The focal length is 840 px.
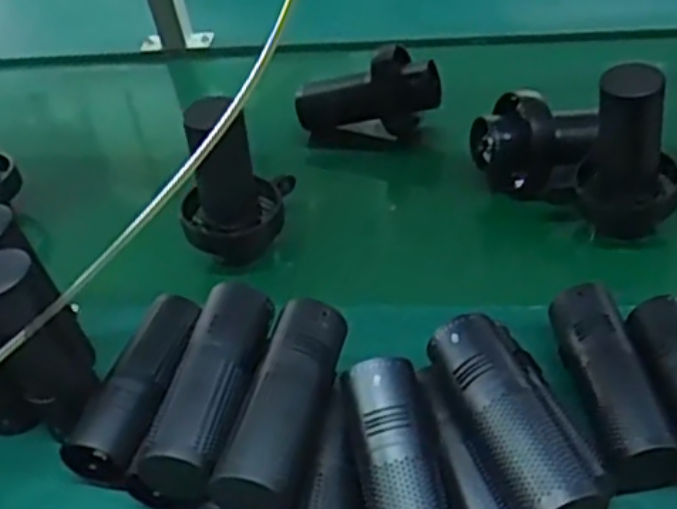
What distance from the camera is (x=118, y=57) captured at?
123.5 centimetres

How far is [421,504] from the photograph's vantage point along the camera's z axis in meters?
0.537

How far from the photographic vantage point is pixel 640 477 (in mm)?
568

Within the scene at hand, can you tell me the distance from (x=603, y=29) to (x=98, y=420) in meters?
0.819

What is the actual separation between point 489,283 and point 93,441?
0.450 metres

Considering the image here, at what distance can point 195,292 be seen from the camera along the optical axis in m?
0.863

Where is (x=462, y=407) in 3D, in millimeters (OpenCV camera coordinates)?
(85, 105, 572)

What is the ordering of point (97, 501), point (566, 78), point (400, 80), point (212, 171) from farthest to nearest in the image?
1. point (566, 78)
2. point (400, 80)
3. point (212, 171)
4. point (97, 501)

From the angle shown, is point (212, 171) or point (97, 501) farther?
point (212, 171)

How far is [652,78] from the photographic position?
70.3cm

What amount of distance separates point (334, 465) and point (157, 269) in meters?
0.337

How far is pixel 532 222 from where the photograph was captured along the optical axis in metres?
0.846

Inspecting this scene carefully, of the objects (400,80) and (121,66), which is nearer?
(400,80)

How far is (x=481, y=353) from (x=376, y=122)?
0.453 meters

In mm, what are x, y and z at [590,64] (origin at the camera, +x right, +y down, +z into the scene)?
(328, -246, 1092)

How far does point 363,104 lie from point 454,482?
493mm

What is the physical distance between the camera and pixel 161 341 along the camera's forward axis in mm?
715

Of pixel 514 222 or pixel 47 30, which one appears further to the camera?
pixel 47 30

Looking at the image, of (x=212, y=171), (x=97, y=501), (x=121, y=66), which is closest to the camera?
(x=97, y=501)

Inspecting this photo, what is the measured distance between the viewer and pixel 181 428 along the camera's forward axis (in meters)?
0.578

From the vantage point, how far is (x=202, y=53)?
117.0cm

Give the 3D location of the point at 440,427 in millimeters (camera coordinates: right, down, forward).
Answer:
(73, 125, 602)

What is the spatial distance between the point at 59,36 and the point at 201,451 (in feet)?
3.137
